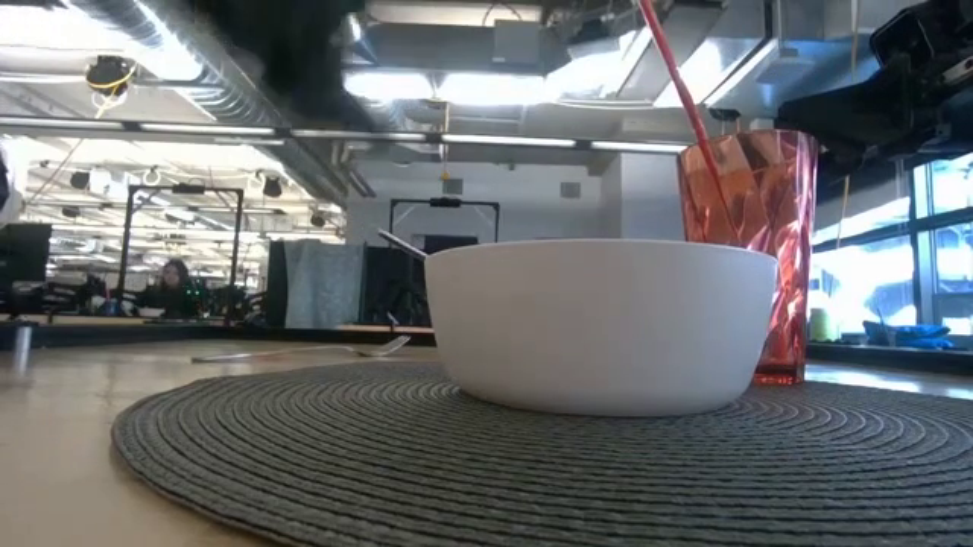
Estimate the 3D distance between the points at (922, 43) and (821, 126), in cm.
9.4
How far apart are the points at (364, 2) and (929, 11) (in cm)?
42.6
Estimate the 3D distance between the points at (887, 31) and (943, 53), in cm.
5.4
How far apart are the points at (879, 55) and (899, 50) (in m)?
0.018
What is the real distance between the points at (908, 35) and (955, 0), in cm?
3.5
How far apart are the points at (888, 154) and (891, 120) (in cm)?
5.6
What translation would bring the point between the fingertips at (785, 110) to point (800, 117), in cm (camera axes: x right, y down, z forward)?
0.8, 0.8, -0.6
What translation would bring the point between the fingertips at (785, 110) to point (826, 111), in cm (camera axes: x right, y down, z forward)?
2.2, 0.6, -1.5
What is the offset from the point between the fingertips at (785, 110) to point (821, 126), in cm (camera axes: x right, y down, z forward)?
2.4, 1.5, -0.7
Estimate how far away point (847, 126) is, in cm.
36.9
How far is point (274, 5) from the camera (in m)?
0.278
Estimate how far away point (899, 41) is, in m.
0.391
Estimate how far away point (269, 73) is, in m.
0.361
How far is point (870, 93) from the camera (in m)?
0.370
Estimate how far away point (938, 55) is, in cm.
35.8
